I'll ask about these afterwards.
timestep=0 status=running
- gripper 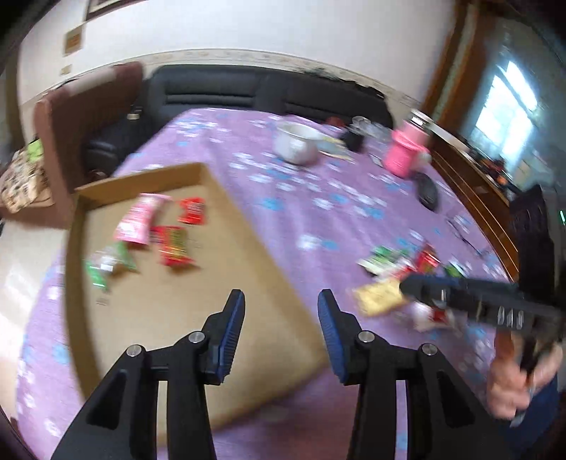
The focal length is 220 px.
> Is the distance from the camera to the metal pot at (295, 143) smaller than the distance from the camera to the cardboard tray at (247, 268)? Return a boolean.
False
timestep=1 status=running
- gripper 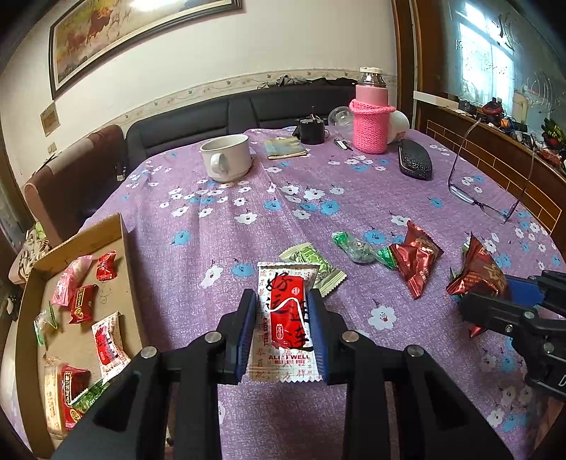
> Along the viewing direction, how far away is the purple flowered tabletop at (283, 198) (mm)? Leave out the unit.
277
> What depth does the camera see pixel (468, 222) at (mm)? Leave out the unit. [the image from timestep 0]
439
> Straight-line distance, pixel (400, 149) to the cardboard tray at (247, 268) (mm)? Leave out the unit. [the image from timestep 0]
485
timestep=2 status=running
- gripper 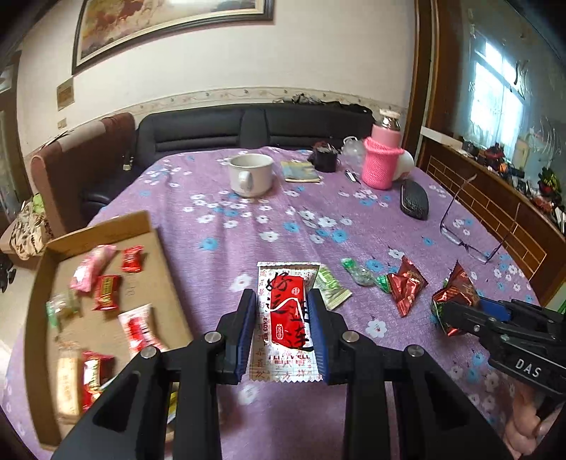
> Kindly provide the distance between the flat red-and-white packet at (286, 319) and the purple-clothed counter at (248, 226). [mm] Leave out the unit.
228
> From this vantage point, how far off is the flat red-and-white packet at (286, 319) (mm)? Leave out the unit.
109
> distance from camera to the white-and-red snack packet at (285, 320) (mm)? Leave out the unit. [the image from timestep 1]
108
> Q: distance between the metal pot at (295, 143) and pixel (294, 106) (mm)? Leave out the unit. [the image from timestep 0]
1144
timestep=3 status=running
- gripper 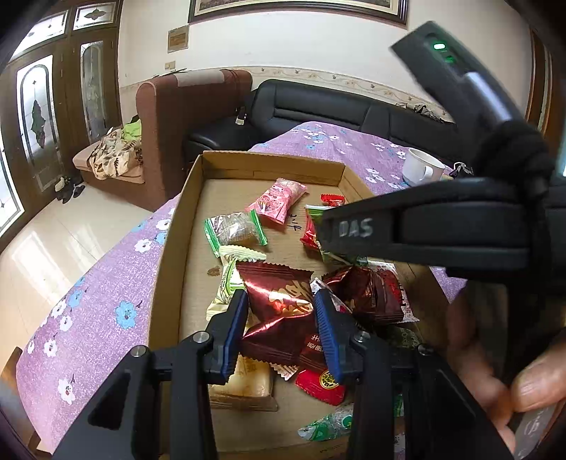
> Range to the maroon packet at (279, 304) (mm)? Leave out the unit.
113
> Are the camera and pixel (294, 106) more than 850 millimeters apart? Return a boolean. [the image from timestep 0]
True
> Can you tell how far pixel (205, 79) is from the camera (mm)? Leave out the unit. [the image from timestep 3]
1032
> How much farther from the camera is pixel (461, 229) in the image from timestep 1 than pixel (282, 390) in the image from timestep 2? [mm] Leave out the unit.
64
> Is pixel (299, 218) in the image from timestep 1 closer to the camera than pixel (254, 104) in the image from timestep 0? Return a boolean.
True
